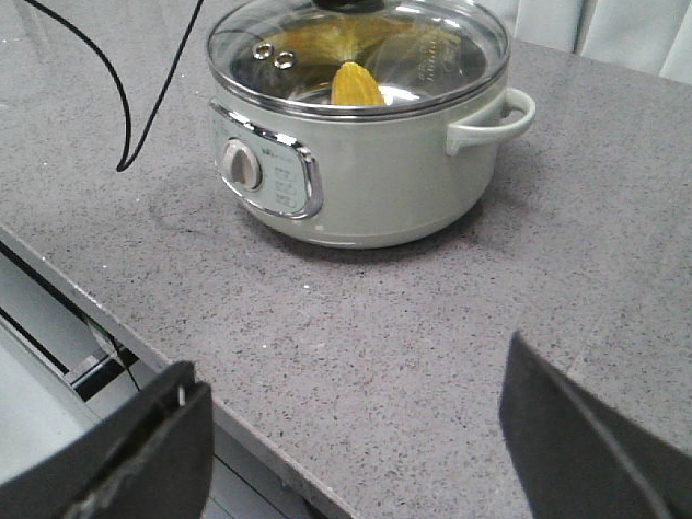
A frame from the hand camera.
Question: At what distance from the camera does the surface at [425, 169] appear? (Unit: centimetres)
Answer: About 38.3 cm.

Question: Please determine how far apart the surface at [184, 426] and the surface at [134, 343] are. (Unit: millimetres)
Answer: About 334 mm.

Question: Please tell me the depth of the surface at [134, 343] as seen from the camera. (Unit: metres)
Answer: About 0.407 m.

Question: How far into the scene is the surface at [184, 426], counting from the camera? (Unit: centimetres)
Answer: About 10.0 cm.

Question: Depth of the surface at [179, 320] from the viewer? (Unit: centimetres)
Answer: About 40.6 cm.

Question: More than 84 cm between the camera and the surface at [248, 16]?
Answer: No.

